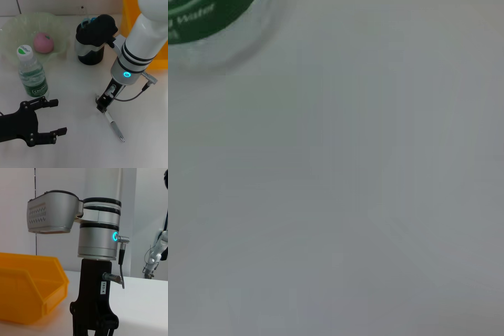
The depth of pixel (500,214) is 8.2 in.
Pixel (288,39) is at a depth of 8.9 in.
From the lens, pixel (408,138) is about 8.5 in away.
